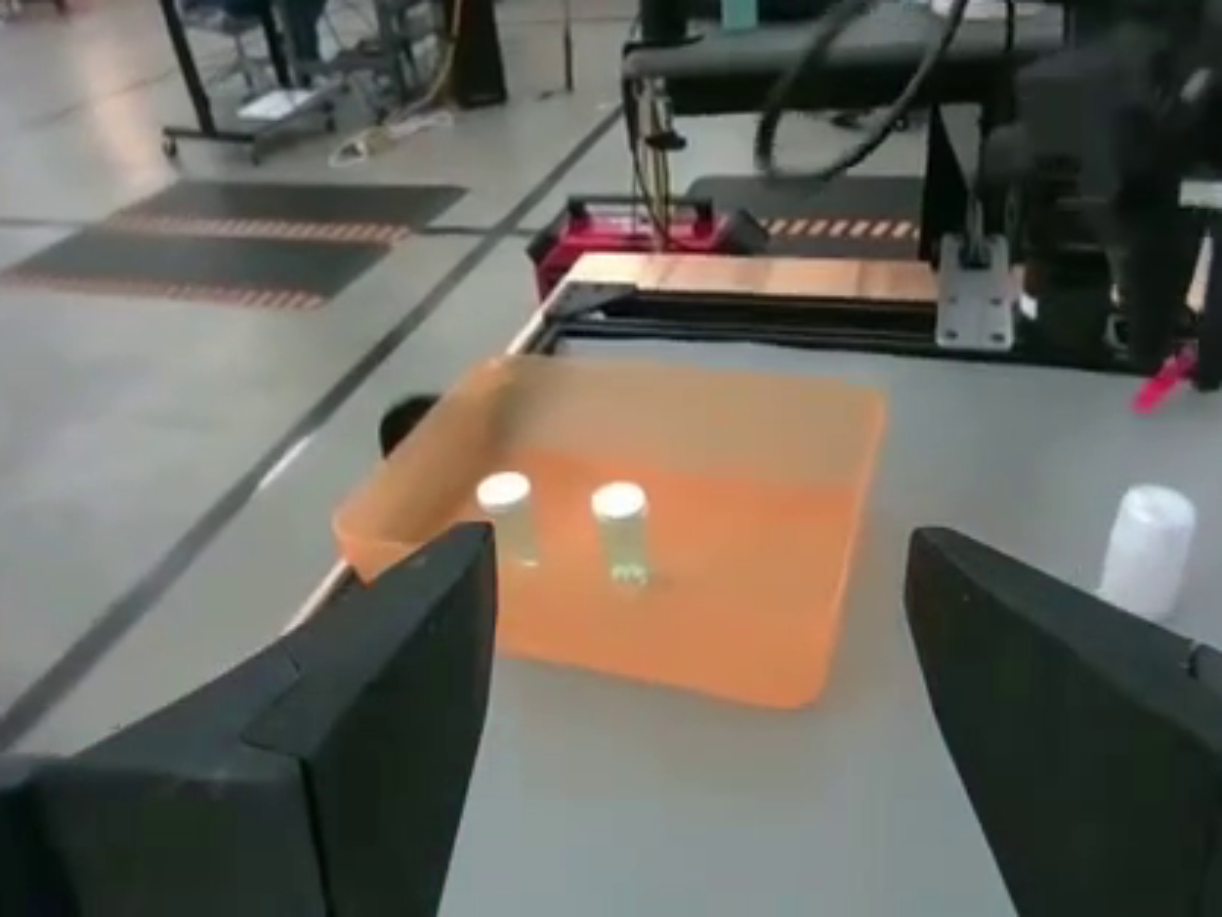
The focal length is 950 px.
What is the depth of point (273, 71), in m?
4.615
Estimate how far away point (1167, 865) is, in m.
0.064
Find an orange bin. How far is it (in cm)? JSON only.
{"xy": [745, 449], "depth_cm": 56.3}
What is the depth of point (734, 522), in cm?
53.7
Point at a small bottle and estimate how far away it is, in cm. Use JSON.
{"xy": [622, 496], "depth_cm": 47.3}
